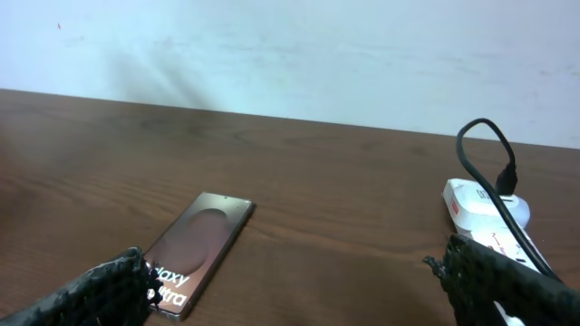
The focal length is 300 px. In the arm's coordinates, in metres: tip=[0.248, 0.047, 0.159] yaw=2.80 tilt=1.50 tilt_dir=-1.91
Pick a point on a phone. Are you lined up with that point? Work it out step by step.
Phone: pixel (186, 254)
Spot straight below the gripper: below the picture
Offset right in the picture ≈ -0.103 m
Offset up in the picture ≈ 0.152 m
Picture right, in the arm's axes = (cos(yaw), sin(yaw)) = (cos(2.80), sin(2.80)) = (-0.942, 0.335)
Picture up, in the arm's axes = (-sin(yaw), cos(yaw)) = (-0.335, -0.942)
Move = offset right * picture right + offset up * picture up = -0.103 * (-0.942, 0.335) + 0.152 * (-0.335, -0.942) = (0.046, -0.178) m
New position = tip + move = (0.248, 0.047) + (0.046, -0.178) = (0.294, -0.131) m
Length of the move = sqrt(0.046^2 + (-0.178)^2) = 0.184 m
Lined up (within 0.02 m)? 0.184 >= 0.02, so no
